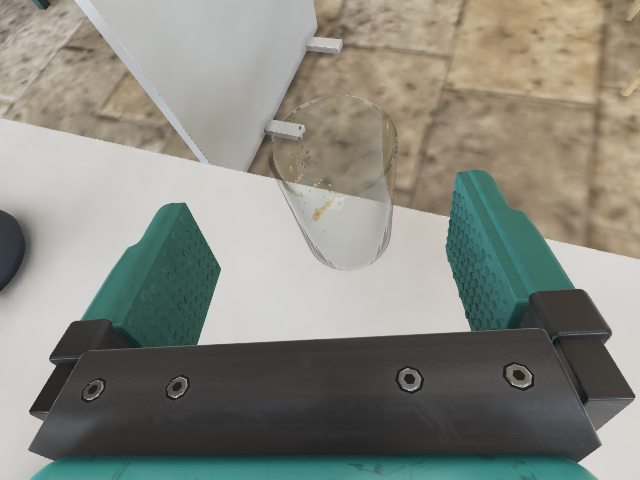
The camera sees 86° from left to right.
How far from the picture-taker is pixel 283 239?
13.15 inches

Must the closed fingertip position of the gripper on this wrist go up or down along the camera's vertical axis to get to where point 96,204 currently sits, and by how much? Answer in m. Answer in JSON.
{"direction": "up", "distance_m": 0.036}

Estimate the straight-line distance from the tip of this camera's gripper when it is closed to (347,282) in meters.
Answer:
0.18

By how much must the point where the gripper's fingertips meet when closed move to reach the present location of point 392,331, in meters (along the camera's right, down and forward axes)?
(0.060, 0.081, 0.152)

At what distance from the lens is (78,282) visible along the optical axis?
351mm

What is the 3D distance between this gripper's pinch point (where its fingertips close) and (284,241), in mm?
205

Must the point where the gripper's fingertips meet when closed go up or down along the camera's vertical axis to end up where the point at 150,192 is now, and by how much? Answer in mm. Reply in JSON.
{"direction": "up", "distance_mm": 48}

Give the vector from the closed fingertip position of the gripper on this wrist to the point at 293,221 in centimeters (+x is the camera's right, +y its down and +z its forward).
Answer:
(-2.7, -1.3, 20.9)

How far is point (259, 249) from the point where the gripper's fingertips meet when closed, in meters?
0.21

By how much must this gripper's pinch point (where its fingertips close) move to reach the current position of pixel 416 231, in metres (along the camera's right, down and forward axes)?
(0.089, -0.003, 0.184)

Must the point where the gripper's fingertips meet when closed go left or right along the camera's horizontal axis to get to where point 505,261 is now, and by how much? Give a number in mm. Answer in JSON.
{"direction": "right", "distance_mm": 44}

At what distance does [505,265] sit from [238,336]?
0.859 feet

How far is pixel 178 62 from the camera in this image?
89.6cm

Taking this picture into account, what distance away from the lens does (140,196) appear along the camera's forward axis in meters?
0.38

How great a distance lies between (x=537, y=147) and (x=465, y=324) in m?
1.20

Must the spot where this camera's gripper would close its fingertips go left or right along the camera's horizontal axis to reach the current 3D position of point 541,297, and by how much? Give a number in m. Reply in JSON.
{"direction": "right", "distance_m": 0.046}

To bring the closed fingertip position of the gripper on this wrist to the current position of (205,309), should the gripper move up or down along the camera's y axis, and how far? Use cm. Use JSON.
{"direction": "down", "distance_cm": 3.2}

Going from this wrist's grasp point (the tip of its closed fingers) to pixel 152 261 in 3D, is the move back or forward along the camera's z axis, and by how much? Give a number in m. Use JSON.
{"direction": "back", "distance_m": 0.028}

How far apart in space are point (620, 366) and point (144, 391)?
1.047 ft

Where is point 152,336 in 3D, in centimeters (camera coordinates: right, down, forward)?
(-4.9, 2.8, 9.9)
